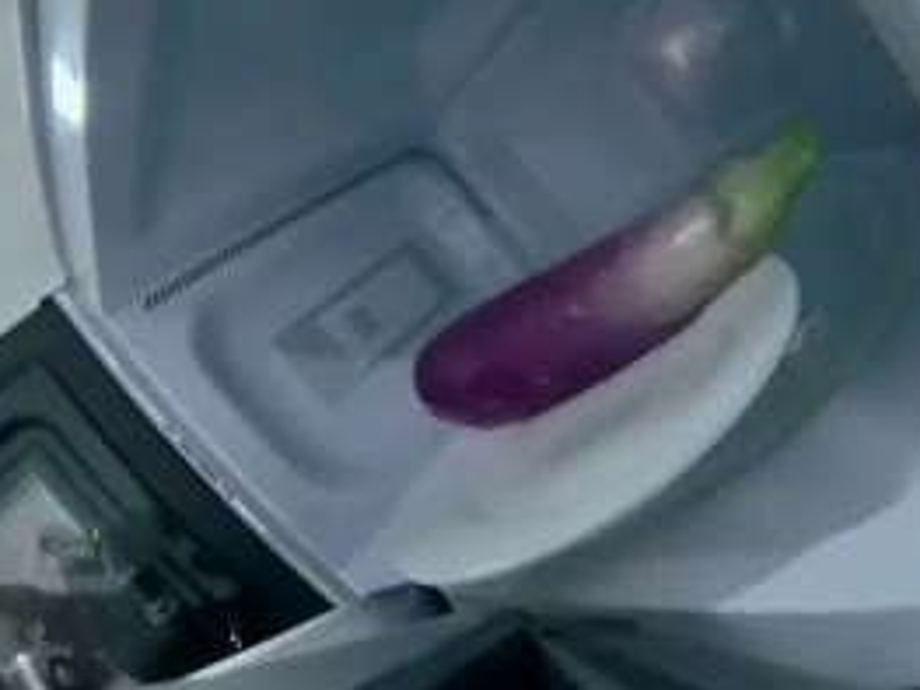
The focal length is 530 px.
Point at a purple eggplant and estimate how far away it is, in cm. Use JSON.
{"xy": [606, 295], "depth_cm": 16.5}
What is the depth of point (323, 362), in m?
0.30
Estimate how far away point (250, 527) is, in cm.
23.5
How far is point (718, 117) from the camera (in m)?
0.28
